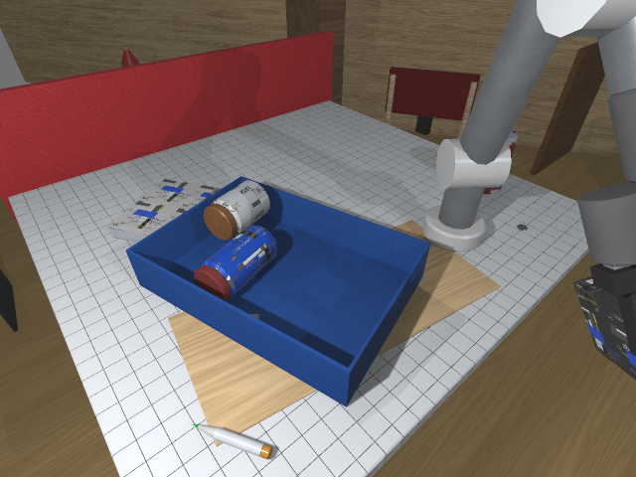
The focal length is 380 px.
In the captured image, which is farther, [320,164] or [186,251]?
[320,164]

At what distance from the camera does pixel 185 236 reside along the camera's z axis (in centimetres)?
66.3

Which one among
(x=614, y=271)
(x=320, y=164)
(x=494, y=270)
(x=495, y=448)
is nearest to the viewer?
(x=614, y=271)

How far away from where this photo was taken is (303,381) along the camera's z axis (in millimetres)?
487

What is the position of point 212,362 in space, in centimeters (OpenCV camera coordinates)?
(-14.1, 16.5, 51.0)

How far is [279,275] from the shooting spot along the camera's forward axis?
0.633 metres

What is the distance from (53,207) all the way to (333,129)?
0.712 m

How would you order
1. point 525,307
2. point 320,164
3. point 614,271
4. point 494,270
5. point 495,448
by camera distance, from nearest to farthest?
point 614,271, point 525,307, point 494,270, point 320,164, point 495,448

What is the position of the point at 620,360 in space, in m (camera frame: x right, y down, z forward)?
(0.265, 0.107, 0.336)

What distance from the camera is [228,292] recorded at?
0.558 meters

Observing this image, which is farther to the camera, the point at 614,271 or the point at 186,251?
the point at 186,251

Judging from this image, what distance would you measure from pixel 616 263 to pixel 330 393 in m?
0.328

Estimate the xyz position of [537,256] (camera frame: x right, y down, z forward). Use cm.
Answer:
(38.7, 3.2, 67.7)

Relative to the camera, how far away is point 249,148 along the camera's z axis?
3.301ft

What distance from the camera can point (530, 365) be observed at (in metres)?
1.557

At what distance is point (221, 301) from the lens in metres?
0.494

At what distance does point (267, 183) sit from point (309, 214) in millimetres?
220

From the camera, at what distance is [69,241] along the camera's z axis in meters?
0.707

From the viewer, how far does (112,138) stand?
90.3 cm

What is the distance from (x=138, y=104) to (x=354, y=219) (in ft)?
2.032

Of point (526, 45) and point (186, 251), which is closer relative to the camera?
point (526, 45)

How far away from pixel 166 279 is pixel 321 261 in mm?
249

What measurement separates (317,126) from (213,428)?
88.0 cm
